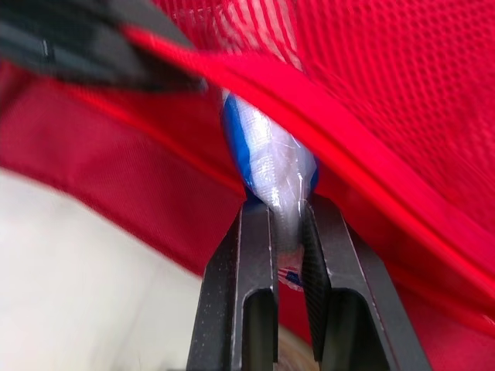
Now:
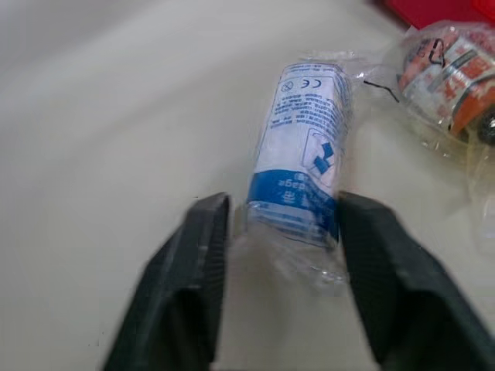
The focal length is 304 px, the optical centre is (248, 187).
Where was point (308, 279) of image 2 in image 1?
moved
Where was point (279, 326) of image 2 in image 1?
out of view
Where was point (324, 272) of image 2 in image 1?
moved
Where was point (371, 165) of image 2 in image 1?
out of view
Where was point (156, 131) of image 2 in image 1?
out of view
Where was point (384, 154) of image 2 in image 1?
out of view
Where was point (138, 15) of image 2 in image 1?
out of view
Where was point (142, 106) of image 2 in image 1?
out of view
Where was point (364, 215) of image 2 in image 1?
on the gripper
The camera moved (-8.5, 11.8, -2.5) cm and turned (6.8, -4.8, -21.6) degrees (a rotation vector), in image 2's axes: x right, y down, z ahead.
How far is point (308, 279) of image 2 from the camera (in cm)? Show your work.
Same point in image 1: it moved, so can't triangulate
Depth ~ 9.7 cm
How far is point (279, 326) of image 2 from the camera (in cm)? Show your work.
Same point in image 1: out of view, so can't triangulate
Depth ~ 8.7 cm
